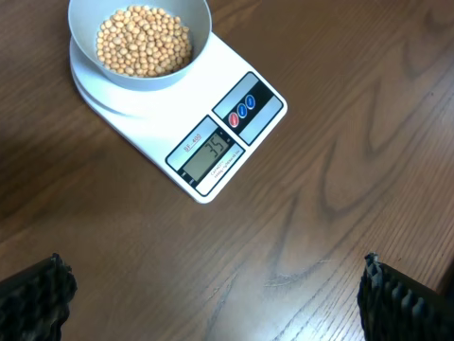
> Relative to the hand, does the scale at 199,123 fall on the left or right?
Left, as far as I can tell.
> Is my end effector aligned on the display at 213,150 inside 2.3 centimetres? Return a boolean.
false
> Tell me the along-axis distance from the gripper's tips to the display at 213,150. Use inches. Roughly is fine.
It's 9 inches.
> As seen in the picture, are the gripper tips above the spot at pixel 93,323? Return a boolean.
True.
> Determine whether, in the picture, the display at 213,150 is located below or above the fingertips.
The display at 213,150 appears above the fingertips in the picture.
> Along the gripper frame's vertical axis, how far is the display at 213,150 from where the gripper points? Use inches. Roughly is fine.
It's 2 inches down in the gripper's frame.
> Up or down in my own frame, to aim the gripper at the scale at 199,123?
Move down.
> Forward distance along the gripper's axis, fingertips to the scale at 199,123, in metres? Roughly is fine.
0.23 metres in the pointing direction.
